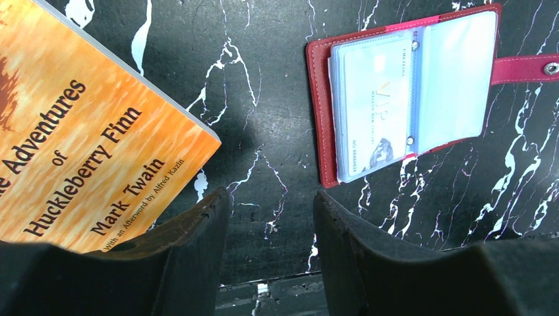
**Work out how long the pale credit card is. In cm, please.**
8.8

